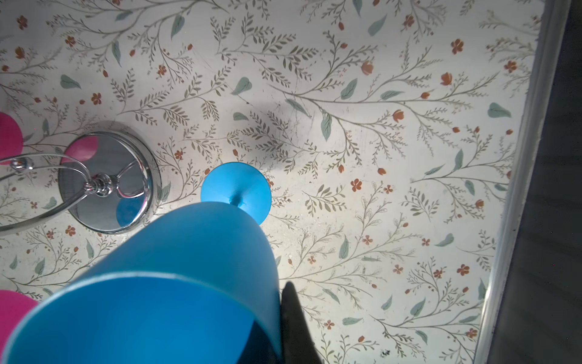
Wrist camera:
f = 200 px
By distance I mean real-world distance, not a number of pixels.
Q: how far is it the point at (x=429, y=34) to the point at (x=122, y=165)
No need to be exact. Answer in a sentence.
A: The straight-line distance between the point at (x=429, y=34) and the point at (x=122, y=165) is 18 inches.
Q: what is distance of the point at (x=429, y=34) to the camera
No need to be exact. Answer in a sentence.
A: In this image, the depth of the point at (x=429, y=34) is roughly 11 inches.
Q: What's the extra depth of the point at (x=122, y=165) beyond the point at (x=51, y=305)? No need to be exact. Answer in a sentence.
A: Depth-wise, the point at (x=122, y=165) exceeds the point at (x=51, y=305) by 9 inches.
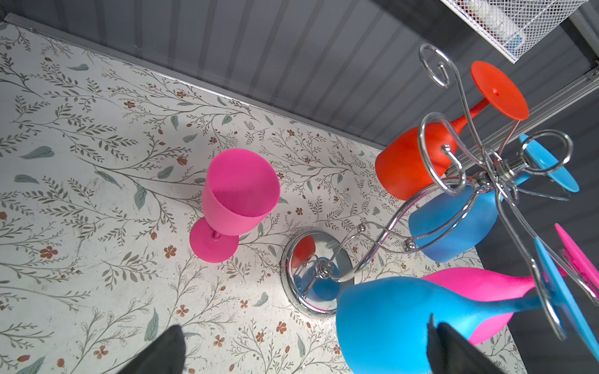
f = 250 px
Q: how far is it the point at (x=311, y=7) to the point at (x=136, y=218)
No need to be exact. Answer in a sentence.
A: The straight-line distance between the point at (x=311, y=7) and the point at (x=136, y=218) is 18 inches.
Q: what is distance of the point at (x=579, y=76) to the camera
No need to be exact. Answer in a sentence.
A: In this image, the depth of the point at (x=579, y=76) is roughly 25 inches.
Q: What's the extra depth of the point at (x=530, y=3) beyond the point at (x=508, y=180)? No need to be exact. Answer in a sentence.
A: Depth-wise, the point at (x=530, y=3) exceeds the point at (x=508, y=180) by 7 inches.
